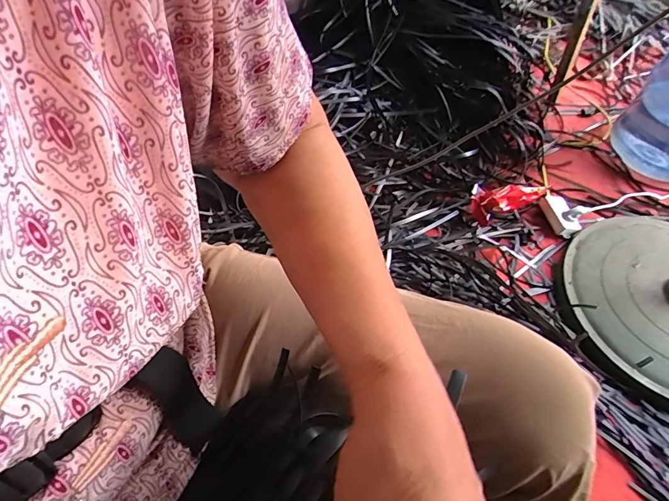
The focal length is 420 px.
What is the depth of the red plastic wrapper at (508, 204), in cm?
96.7
